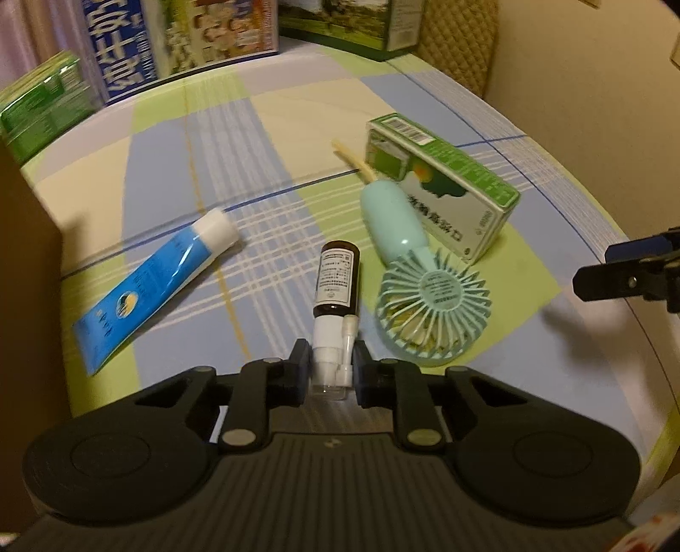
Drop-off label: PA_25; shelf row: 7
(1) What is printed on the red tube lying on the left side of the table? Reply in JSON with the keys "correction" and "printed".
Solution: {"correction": "the tube is blue with a white cap, not red", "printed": "a small round emblem"}
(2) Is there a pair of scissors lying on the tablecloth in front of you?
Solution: No, there isn't.
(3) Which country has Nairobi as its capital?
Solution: Kenya
(4) What's the distance to the spot at <272, 128> from the camera position? Use m. Tell me briefly.
Solution: Somewhere near 0.289 m.
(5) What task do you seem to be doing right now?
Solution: I seem to be picking up a small dark bottle with a white cap from the table.
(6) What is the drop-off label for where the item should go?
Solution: The drop-off label is PA_25.
